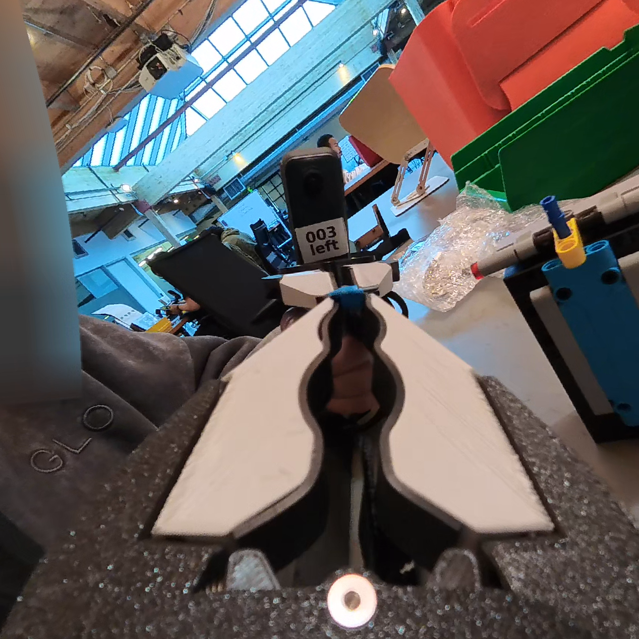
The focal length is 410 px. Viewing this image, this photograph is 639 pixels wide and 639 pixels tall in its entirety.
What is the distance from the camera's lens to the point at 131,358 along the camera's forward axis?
1.378 feet

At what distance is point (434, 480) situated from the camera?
0.068 metres

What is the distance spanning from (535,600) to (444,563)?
13 millimetres

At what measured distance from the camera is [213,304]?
50.95 inches

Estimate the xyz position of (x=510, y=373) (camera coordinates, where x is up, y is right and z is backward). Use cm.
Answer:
(-3.9, 13.8, -27.8)

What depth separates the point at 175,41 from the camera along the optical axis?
4.417 metres

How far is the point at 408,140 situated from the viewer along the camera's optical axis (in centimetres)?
116.5

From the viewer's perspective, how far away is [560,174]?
0.420 meters

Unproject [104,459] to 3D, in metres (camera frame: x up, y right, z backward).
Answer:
(-0.108, -0.162, -0.323)

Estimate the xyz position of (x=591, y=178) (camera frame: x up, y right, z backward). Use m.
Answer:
(0.152, 0.296, -0.422)

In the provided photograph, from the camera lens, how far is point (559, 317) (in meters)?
0.157

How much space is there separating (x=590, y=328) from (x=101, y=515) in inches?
6.69

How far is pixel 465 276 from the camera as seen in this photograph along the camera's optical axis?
432 millimetres

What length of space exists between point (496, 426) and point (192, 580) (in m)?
0.059

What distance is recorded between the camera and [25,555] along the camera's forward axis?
24.1 centimetres
